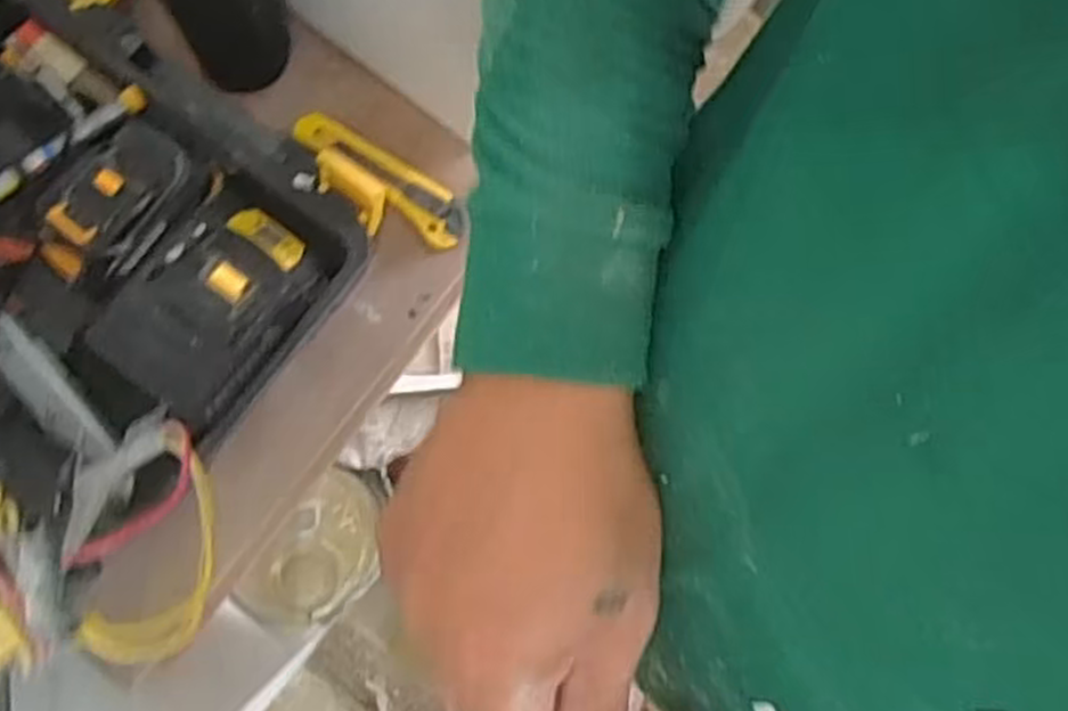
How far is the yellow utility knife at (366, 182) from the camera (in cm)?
65.7
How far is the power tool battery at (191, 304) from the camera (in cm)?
57.6
